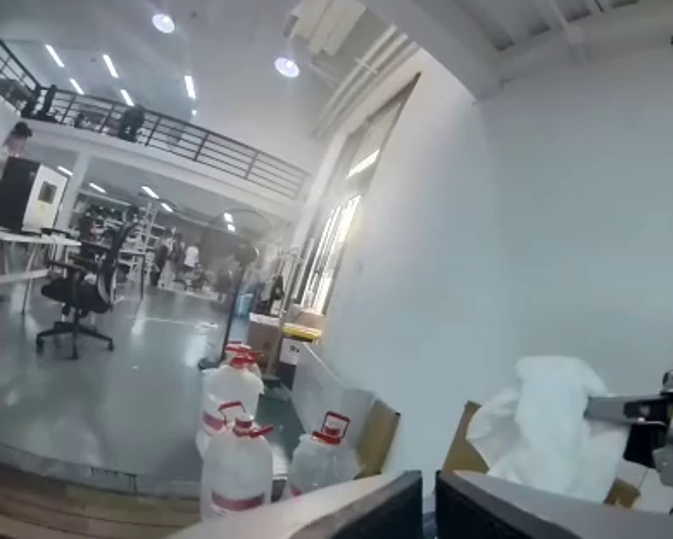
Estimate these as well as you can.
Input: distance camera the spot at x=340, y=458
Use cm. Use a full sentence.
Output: The spot at x=340, y=458 sits 88.9 cm from the camera.
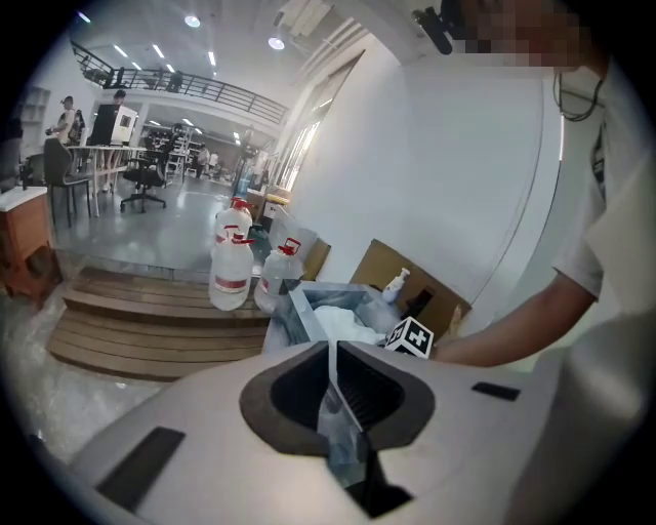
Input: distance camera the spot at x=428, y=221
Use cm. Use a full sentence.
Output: The spot at x=428, y=221 sits 67.3 cm from the camera.
